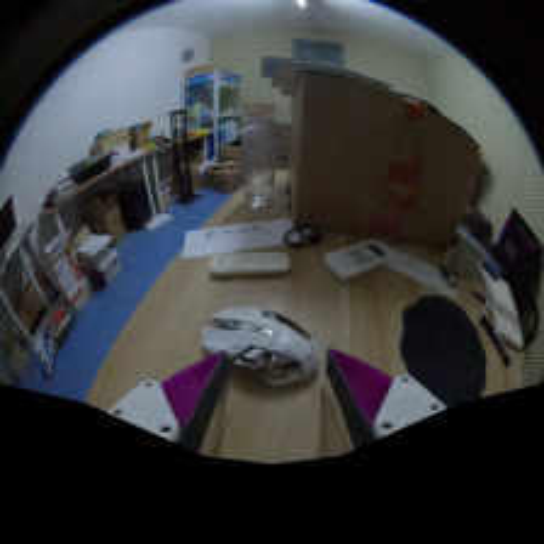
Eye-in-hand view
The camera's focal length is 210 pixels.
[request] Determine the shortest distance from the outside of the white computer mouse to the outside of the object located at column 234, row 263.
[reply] 8.6 centimetres.
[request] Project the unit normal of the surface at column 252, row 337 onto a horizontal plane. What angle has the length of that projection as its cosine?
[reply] 78 degrees.
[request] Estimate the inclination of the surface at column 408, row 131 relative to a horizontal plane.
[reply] 89 degrees.
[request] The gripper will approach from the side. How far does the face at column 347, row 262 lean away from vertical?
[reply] 88 degrees.
